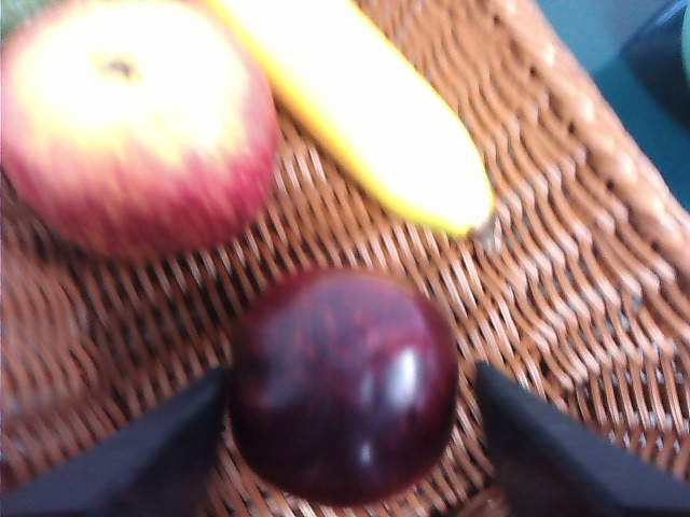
Query: So that the arms' paths don't cross, which object should the right-hand arm in the image handle, the banana at (367, 120) or the red-yellow apple at (135, 120)?
Result: the banana
Query: Looking from the camera, where would a wedge on the plum at (343, 386) stop it from drifting sideways into the red-yellow apple at (135, 120), right or left?
Result: left
